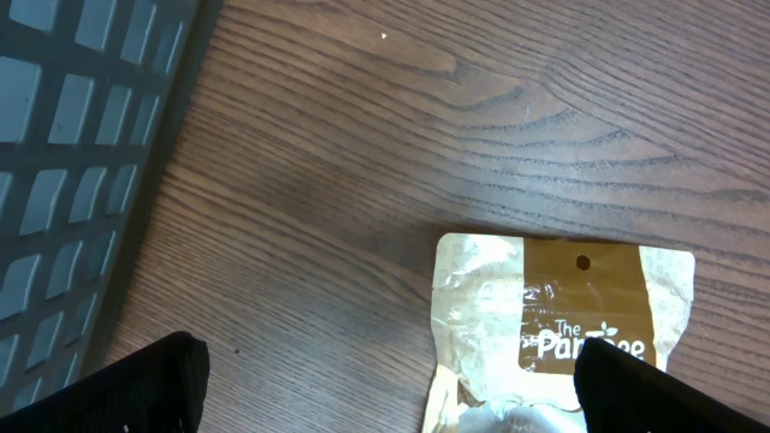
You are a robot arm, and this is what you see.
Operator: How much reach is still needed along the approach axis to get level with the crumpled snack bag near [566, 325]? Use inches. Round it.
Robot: About 3 in.
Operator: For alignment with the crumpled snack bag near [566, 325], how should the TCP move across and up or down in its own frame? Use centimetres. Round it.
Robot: Right: 9 cm, then down: 6 cm.
